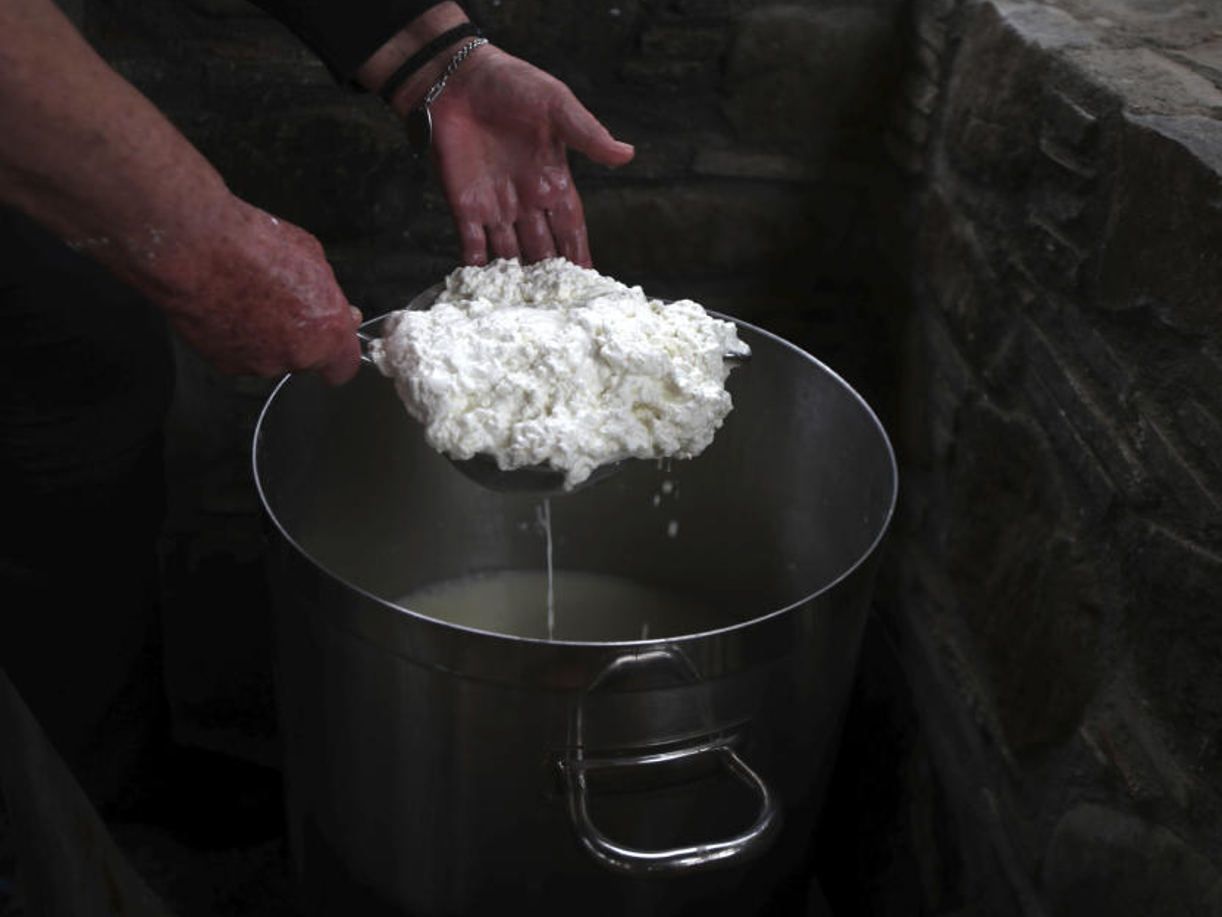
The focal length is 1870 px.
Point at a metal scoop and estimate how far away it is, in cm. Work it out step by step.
Location: (488, 465)
Endpoints: (356, 332), (579, 488)
Size in the image = sqrt((579 - 356)^2 + (488 - 332)^2) = 272 px
Real size ≈ 16.3 cm
Depth = focal length * real size / size in the image = 1870 * 16.3 / 272 = 112.1 cm
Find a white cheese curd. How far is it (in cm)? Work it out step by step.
Location: (558, 368)
Endpoints: (370, 353), (726, 379)
Size in the image = sqrt((726 - 370)^2 + (379 - 353)^2) = 357 px
Real size ≈ 20.9 cm
Depth = focal length * real size / size in the image = 1870 * 20.9 / 357 = 109.5 cm
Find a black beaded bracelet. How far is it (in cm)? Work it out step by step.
Location: (426, 56)
Endpoints: (381, 91), (475, 24)
Size in the image = sqrt((475 - 381)^2 + (91 - 24)^2) = 115 px
Real size ≈ 7.6 cm
Depth = focal length * real size / size in the image = 1870 * 7.6 / 115 = 123.6 cm
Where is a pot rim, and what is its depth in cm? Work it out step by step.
Location: (617, 645)
Endpoints: (291, 548), (895, 509)
Size in the image = sqrt((895 - 291)^2 + (548 - 509)^2) = 605 px
Real size ≈ 34.5 cm
Depth = focal length * real size / size in the image = 1870 * 34.5 / 605 = 106.6 cm
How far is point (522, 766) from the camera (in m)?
1.043
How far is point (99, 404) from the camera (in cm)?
125.7
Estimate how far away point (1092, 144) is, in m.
1.116
